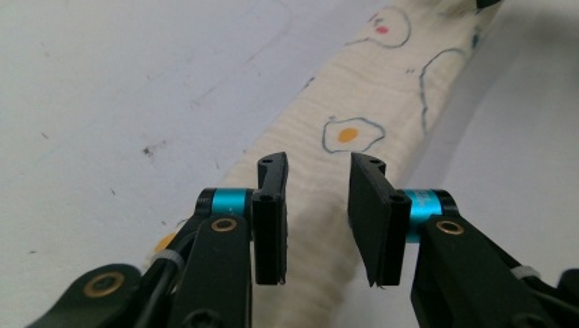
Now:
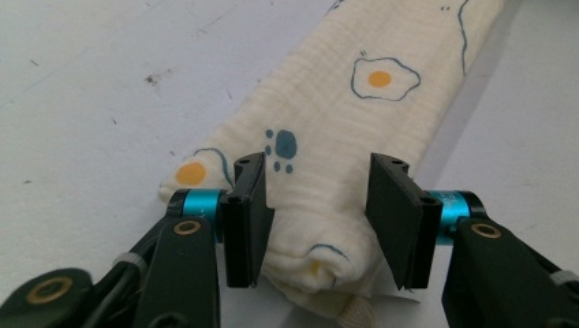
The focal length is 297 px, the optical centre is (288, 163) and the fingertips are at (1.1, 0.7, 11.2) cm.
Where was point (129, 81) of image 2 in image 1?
[127, 152]
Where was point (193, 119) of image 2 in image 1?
[183, 189]
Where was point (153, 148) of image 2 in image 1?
[147, 218]
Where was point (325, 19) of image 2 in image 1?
[296, 98]
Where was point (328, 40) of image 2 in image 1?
[298, 114]
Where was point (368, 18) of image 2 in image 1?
[335, 90]
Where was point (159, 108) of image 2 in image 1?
[153, 179]
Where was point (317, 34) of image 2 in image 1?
[288, 112]
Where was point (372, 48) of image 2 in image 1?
[340, 112]
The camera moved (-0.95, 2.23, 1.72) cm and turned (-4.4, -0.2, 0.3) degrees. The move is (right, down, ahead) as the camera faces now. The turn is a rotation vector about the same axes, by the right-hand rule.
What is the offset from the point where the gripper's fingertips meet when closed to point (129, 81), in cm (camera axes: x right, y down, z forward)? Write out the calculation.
Same point in image 1: (127, 152)
Lens distortion: small
Without the rotation = (127, 152) rotated by (4.4, 0.2, -0.3) degrees = (127, 130)
Shift in y = 130 - 81 = 49 px
Pixels from centre = 130 - 163 = -33 px
Depth = (focal length * move down - pixels from centre * move ahead) / shift = (297 * 2.23 - (-33) * 1.72) / 49 = (662.31 - (-56.76)) / 49 = 719.07 / 49 = 14.7 cm
Right of the camera = (x - centre x) * depth / focal length = (129 - 288) * 14.7 / 297 = -7.9 cm
Down from the camera = (y - centre y) * depth / focal length = (81 - 163) * 14.7 / 297 = -4.1 cm
From the fingertips = (right, down, depth) - fingertips = (-7.9, -4.1, 14.7) - (1.1, 0.7, 11.2) = (-9.0, -4.8, 3.5) cm
Would the fingertips close on that exact spot? no
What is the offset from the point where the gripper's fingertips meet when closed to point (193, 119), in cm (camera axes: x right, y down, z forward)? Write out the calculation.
Same point in image 1: (183, 189)
Lens distortion: small
Without the rotation = (183, 189) rotated by (4.4, 0.2, -0.3) degrees = (185, 167)
Shift in y = 167 - 119 = 48 px
Pixels from centre = 167 - 163 = 4 px
Depth = (focal length * move down - pixels from centre * move ahead) / shift = (297 * 2.23 - 4 * 1.72) / 48 = (662.31 - 6.88) / 48 = 655.43 / 48 = 13.7 cm
Right of the camera = (x - centre x) * depth / focal length = (193 - 288) * 13.7 / 297 = -4.4 cm
Down from the camera = (y - centre y) * depth / focal length = (119 - 163) * 13.7 / 297 = -2.0 cm
From the fingertips = (right, down, depth) - fingertips = (-4.4, -2.0, 13.7) - (1.1, 0.7, 11.2) = (-5.5, -2.7, 2.5) cm
Would the fingertips close on that exact spot? no
